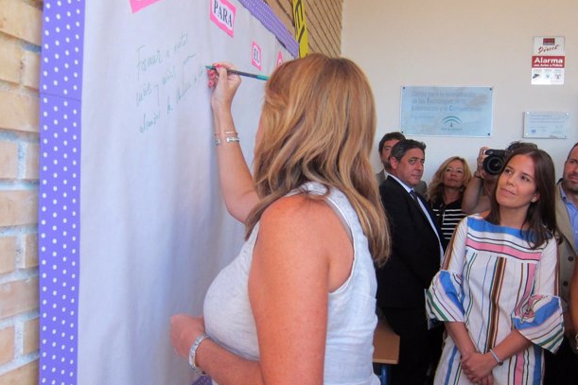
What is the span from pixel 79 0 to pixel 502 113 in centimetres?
430

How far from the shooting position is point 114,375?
917 millimetres

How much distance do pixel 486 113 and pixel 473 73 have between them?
14.7 inches

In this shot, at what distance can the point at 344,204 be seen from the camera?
0.86m

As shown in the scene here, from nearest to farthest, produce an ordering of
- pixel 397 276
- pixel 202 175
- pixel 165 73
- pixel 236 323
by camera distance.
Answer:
pixel 236 323 → pixel 165 73 → pixel 202 175 → pixel 397 276

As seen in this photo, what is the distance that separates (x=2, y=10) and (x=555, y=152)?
180 inches

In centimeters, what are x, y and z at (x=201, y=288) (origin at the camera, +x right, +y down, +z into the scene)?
(-23, 25, 130)

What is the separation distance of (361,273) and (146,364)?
50 cm

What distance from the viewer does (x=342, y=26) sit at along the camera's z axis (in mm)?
4615

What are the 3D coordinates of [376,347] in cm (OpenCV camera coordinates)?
(39, 69, 222)

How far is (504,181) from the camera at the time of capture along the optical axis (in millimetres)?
1984

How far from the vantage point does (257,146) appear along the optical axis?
967 mm

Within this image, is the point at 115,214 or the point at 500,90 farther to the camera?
the point at 500,90

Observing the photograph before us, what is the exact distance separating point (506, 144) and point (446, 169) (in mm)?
866

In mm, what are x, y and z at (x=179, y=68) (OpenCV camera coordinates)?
(-240, -271, 1118)

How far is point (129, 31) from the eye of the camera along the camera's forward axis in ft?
2.99

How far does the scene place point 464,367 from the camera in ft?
6.19

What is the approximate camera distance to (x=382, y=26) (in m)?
4.59

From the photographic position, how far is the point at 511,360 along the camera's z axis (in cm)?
186

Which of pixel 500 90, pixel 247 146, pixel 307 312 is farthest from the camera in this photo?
pixel 500 90

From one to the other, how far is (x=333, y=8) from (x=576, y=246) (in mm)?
2535

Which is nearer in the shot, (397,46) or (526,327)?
(526,327)

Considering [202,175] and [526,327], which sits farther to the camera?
[526,327]
